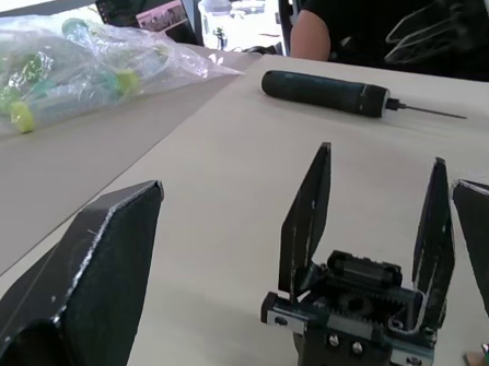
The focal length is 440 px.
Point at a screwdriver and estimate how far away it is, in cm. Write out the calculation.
Position in the image: (351, 97)
Endpoints: (262, 79), (462, 119)
Span in pixels = sqrt((462 - 262)^2 + (119 - 79)^2) = 204 px
True span ≈ 26.6 cm
Distance = focal length * true span / span in pixels = 440 * 26.6 / 204 = 57.4 cm
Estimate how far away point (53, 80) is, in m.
0.521
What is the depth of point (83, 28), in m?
0.588
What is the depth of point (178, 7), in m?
1.184
